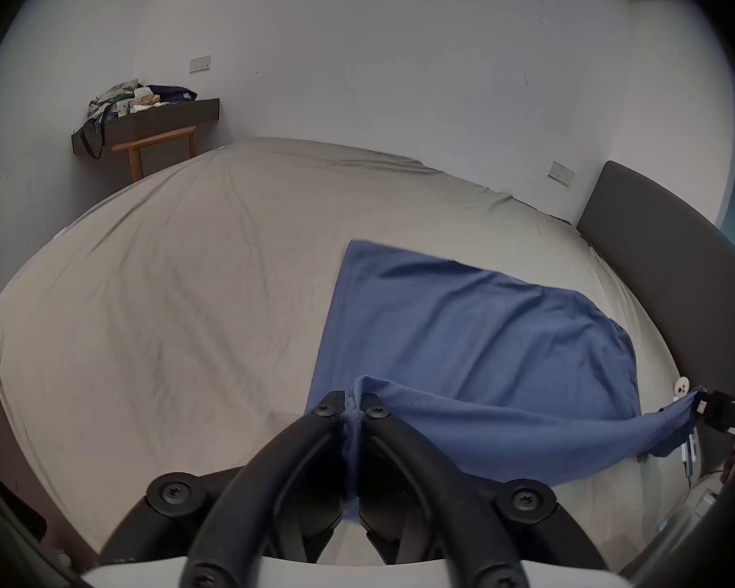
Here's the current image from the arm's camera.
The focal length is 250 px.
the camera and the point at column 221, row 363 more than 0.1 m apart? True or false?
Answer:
True.
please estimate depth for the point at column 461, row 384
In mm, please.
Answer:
268 mm from the camera.
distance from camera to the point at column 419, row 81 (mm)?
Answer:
866 mm or so.
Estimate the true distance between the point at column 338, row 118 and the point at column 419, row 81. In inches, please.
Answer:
17.8 in or so.
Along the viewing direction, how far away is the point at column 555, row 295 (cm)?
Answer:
Roughly 42.6 cm from the viewpoint.
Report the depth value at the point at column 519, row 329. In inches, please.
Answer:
Around 14.0 in.
